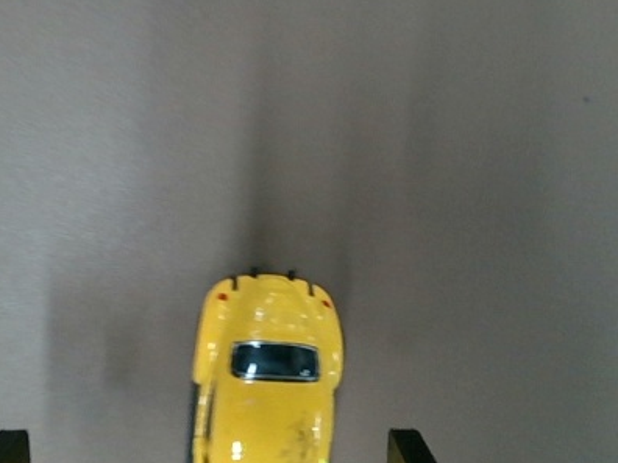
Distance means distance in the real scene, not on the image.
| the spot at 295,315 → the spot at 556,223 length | 3.7 in. |
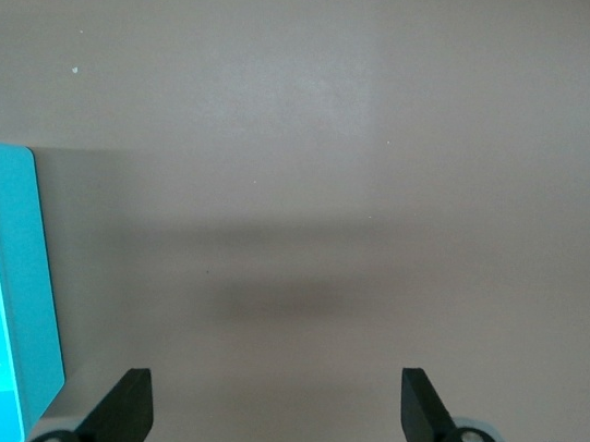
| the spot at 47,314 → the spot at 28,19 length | 13.0 in. |
